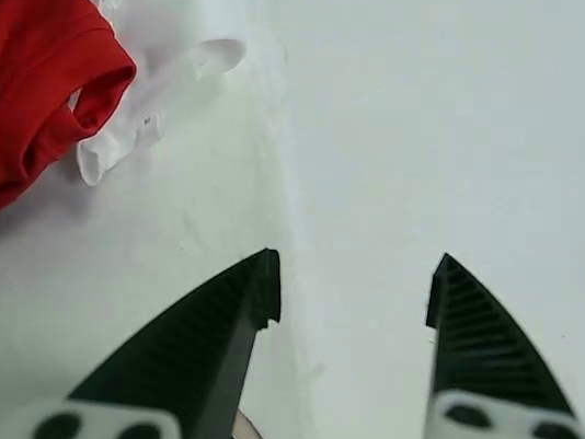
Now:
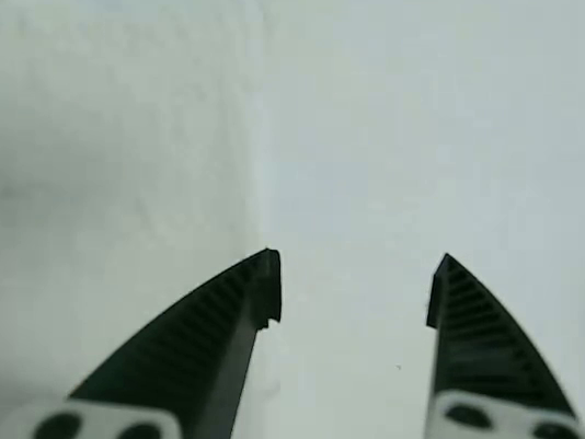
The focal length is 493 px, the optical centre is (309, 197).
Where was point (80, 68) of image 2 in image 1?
[127, 106]
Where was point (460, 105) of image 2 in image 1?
[463, 100]
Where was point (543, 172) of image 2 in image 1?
[550, 152]
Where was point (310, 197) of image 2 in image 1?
[334, 196]
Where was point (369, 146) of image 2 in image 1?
[383, 145]
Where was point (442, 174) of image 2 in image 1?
[453, 164]
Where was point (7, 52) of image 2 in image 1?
hidden
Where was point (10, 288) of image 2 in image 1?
[84, 298]
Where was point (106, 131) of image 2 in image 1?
[153, 157]
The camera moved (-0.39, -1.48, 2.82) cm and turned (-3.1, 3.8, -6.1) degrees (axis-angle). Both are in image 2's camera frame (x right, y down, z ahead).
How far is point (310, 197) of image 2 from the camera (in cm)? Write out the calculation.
In image 1: (334, 196)
Lens distortion: small
Corrected for the turn = (334, 196) rotated by (3.1, -3.8, 6.1) degrees = (303, 170)
Disparity in y = 170 - 197 = -27 px
Pixels from centre = 170 - 197 = -27 px
Depth = (focal length * move down - pixels from centre * move ahead) / disparity = (493 * (-1.48) - (-27) * 2.82) / (-27) = (-729.64 - (-76.14)) / (-27) = -653.5 / (-27) = 24.2 cm
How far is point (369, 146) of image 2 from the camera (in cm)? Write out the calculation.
In image 1: (383, 145)
Lens distortion: small
Corrected for the turn = (383, 145) rotated by (3.1, -3.8, 6.1) degrees = (357, 125)
Disparity in y = 125 - 146 = -21 px
Pixels from centre = 125 - 197 = -72 px
Depth = (focal length * move down - pixels from centre * move ahead) / disparity = (493 * (-1.48) - (-72) * 2.82) / (-21) = (-729.64 - (-203.04)) / (-21) = -526.6 / (-21) = 25.1 cm
